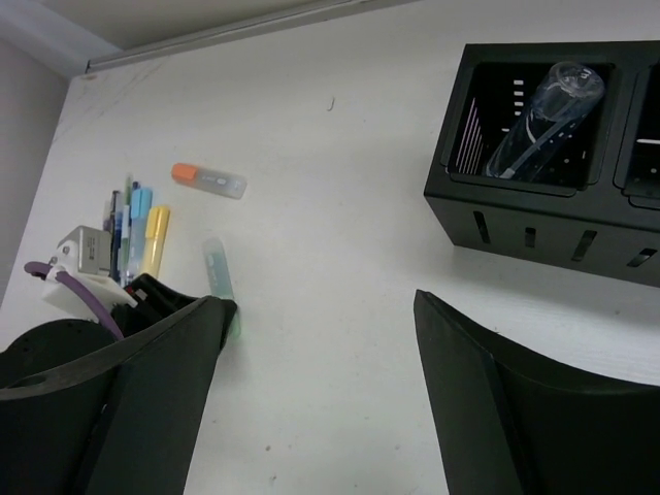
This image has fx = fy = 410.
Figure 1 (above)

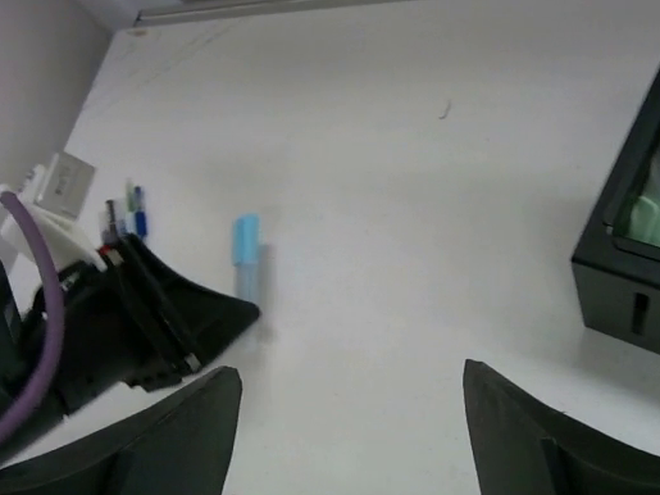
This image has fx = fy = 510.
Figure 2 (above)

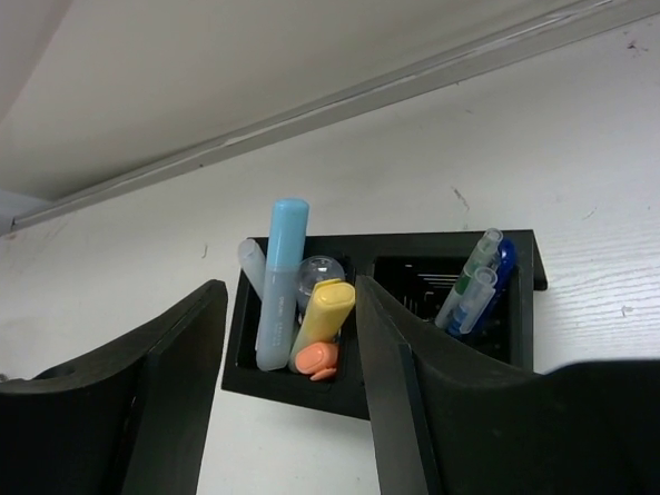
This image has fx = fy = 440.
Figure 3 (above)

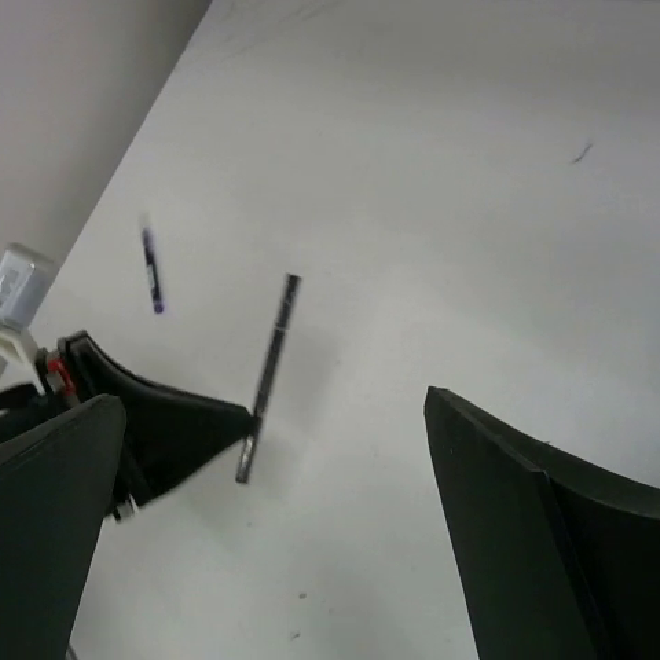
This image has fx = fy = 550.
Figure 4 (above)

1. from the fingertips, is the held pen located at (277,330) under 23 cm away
No.
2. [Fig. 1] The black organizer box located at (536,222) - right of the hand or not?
Yes.
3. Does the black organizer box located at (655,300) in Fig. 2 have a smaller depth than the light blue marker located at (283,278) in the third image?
Yes.
